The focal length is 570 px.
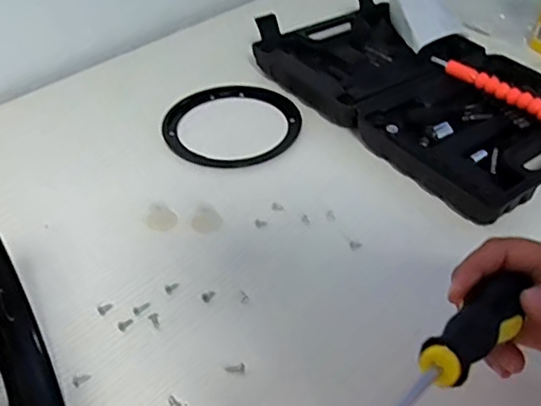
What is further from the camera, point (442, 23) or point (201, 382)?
point (442, 23)

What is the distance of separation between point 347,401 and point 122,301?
0.174 metres

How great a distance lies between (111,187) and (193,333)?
0.181 meters

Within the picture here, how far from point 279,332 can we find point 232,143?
0.733ft

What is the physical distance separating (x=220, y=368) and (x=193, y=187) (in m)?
0.185

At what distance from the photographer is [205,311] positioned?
0.405 m

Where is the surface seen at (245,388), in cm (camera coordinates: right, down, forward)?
(-1.5, 11.6, 35.6)

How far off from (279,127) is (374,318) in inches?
9.67

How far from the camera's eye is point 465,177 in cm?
47.4

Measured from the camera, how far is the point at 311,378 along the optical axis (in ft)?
1.172

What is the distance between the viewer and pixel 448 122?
543mm

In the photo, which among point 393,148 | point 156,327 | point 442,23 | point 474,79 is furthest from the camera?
point 442,23

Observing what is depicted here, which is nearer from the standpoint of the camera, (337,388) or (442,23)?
(337,388)

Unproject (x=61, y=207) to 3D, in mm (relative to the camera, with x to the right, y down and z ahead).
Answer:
(-174, 4, 496)

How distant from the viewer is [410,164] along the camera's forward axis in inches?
19.47

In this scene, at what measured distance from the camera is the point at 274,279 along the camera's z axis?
0.422 m

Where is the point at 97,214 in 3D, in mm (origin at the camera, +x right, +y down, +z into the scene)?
(-143, 10, 492)

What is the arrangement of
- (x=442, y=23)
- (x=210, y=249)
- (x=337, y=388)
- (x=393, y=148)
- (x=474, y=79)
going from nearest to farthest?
(x=337, y=388)
(x=210, y=249)
(x=393, y=148)
(x=474, y=79)
(x=442, y=23)

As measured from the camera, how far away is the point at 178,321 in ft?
1.313

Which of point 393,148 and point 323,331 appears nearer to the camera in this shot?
point 323,331

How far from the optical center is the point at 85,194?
50.9 centimetres

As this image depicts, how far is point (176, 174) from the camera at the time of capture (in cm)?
52.0

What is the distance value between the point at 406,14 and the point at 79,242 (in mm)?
454
